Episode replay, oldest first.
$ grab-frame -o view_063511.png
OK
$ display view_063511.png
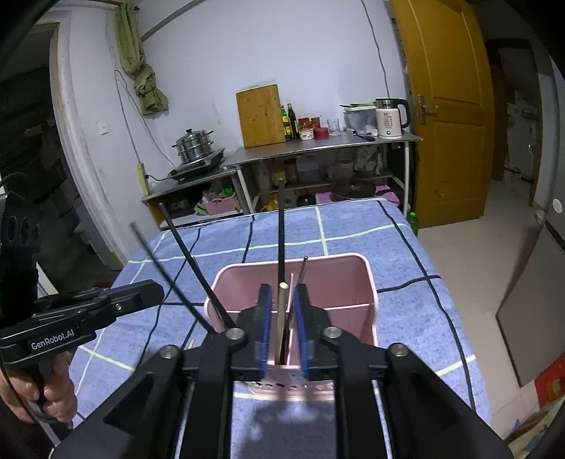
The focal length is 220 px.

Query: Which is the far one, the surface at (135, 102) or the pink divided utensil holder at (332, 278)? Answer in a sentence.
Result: The surface at (135, 102), it's more distant.
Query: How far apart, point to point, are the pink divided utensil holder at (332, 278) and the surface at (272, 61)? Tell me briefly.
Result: approx 159.4 cm
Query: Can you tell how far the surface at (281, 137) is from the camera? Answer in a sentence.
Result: I'd estimate 140.2 cm.
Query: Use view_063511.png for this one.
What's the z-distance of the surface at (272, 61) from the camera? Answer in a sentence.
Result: Its depth is about 116.0 cm.
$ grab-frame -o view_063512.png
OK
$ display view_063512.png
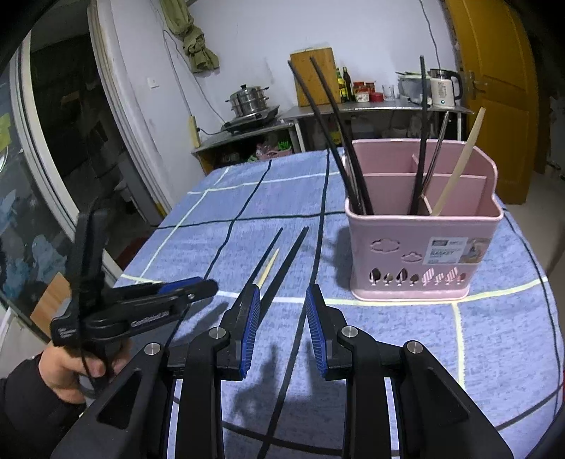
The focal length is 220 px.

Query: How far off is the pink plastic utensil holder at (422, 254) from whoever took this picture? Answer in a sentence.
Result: The pink plastic utensil holder at (422, 254) sits about 15.8 cm away.
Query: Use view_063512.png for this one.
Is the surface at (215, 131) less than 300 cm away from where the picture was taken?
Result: Yes.
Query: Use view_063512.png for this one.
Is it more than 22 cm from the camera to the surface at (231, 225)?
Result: Yes.
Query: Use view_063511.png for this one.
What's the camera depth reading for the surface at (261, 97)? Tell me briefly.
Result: 128.6 cm or so.
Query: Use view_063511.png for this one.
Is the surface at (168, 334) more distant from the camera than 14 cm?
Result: Yes.
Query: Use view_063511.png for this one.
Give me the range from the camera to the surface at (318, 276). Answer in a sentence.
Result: It's roughly 21.4 cm from the lens.
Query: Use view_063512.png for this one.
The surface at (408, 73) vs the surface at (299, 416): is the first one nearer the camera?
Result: No.
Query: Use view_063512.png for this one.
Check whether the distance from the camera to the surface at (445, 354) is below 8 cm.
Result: No.
